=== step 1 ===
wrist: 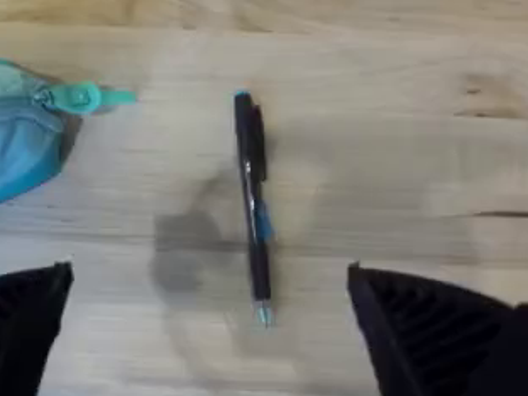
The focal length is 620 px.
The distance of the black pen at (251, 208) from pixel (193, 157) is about forty-nine millimetres.
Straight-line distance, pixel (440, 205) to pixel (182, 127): one hundred sixty-eight millimetres.
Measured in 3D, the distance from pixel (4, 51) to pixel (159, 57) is one hundred millimetres.
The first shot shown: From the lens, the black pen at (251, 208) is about three hundred eighty-seven millimetres away.
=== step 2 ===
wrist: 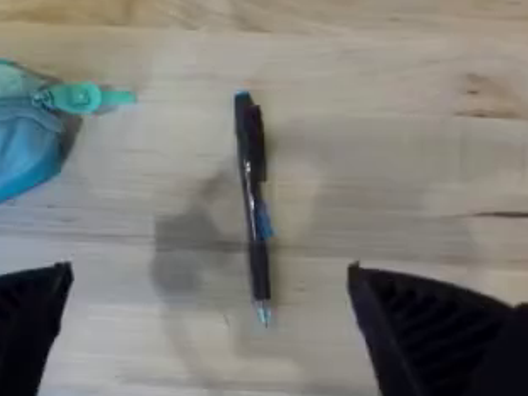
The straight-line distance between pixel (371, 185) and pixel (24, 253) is two hundred twenty-five millimetres.
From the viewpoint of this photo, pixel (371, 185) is three hundred ninety-four millimetres away.
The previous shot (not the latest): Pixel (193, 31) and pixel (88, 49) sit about sixty-seven millimetres from each other.
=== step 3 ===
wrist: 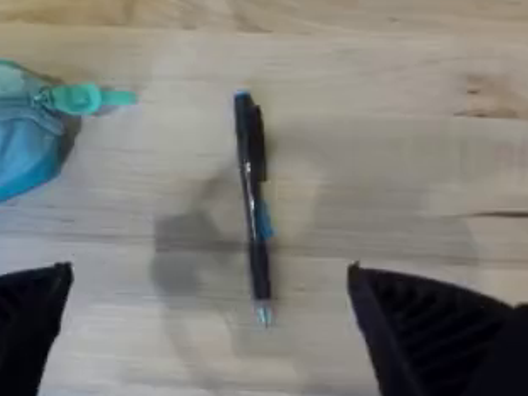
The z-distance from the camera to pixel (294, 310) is three hundred ninety-five millimetres.
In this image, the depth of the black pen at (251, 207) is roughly three hundred eighty-seven millimetres.
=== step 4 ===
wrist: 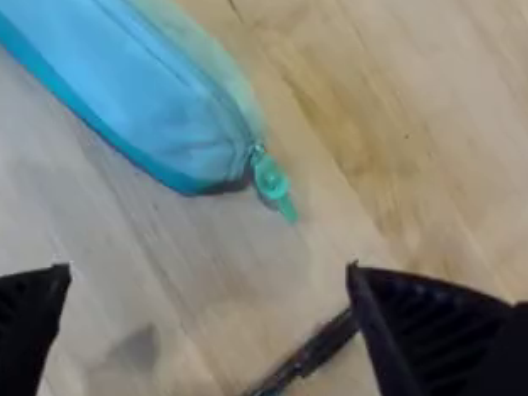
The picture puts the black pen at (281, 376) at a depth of three hundred seventy-six millimetres.
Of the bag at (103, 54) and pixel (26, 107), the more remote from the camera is pixel (26, 107).
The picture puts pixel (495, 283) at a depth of four hundred eleven millimetres.
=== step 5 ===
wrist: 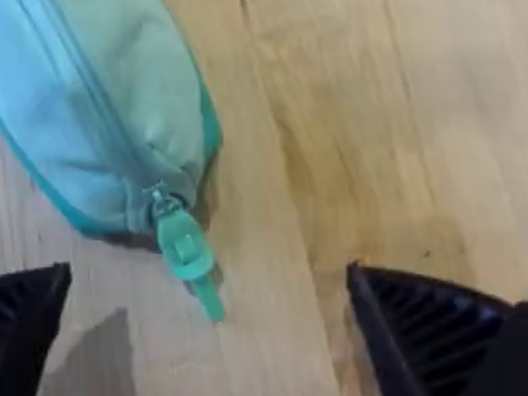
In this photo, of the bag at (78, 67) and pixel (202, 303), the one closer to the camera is the bag at (78, 67).
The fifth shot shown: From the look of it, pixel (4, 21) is two hundred nine millimetres from the camera.
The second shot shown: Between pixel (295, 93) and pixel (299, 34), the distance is thirty-six millimetres.
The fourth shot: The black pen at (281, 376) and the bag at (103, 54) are two hundred fifteen millimetres apart.
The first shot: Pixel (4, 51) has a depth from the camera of three hundred eighty-four millimetres.
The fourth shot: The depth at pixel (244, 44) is four hundred nineteen millimetres.
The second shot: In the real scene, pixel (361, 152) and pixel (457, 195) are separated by sixty-five millimetres, point to point.
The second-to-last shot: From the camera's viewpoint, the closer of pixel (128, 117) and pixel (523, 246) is pixel (128, 117).
